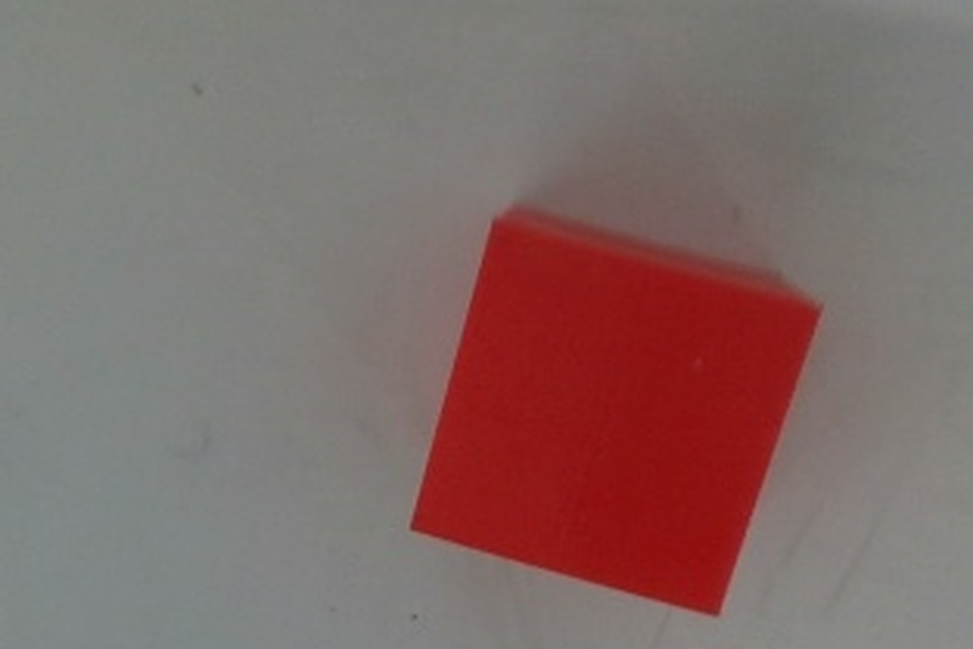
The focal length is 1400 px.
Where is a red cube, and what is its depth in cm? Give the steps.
Position in the image: (632, 349)
Edges: (572, 573), (661, 249)
Size in the image = √((661 − 572)² + (573 − 249)²) = 336 px
Physical size ≈ 4.9 cm
Distance = focal length × physical size / size in the image = 1400 × 4.9 / 336 = 20.4 cm
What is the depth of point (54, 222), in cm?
26.3
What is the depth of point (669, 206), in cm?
24.5
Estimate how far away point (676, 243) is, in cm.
24.7
